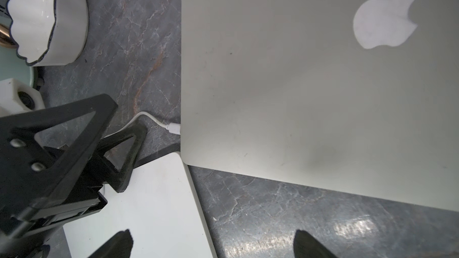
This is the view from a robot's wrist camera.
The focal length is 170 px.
The distance separating the grey slab @ (x=398, y=241) from the fingertips is 0.137 m.
